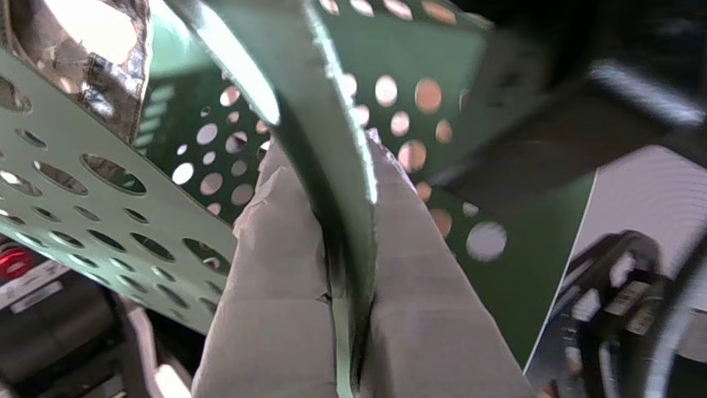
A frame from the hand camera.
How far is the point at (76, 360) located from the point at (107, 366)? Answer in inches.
1.5
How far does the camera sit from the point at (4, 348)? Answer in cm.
46.7
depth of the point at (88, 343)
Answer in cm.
53.7
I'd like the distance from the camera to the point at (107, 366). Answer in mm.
564
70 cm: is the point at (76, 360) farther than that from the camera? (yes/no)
no
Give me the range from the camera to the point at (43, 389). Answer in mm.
516
